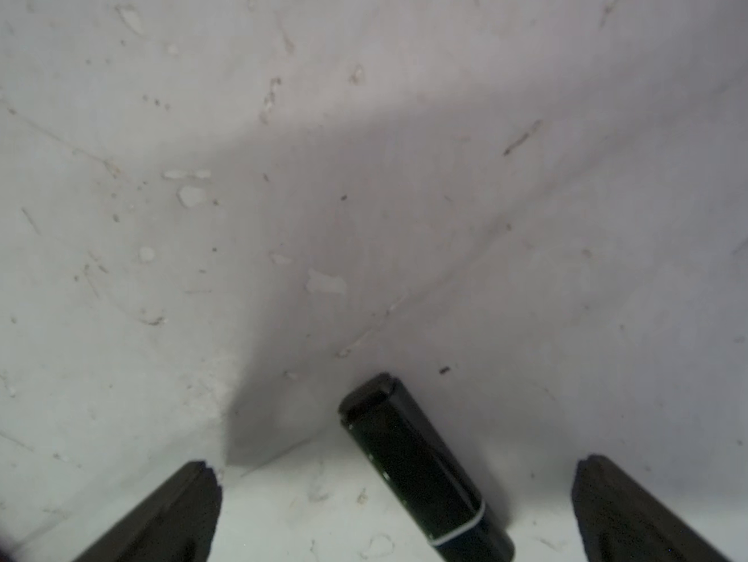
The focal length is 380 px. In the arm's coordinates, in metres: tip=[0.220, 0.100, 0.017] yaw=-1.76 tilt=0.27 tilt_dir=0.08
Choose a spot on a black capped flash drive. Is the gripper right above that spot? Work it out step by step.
Black capped flash drive: at (426, 477)
Going straight down, the gripper lands at: (394, 480)
Offset right in the image: about 0.007 m
Offset up in the image: about 0.003 m
Image right, in the arm's axes = (cos(yaw), sin(yaw)) = (cos(-1.76), sin(-1.76)) = (-0.188, -0.982)
Image up, in the arm's axes = (-sin(yaw), cos(yaw)) = (0.982, -0.188)
Move = offset right * image right + offset up * image up = 0.007 * (-0.188, -0.982) + 0.003 * (0.982, -0.188) = (0.002, -0.007) m
New position = tip + move = (0.220, 0.100) + (0.002, -0.007) = (0.222, 0.093) m
Distance to move = sqrt(0.002^2 + (-0.007)^2) = 0.007 m
Lined up (within 0.02 m)? 0.007 < 0.02, so yes
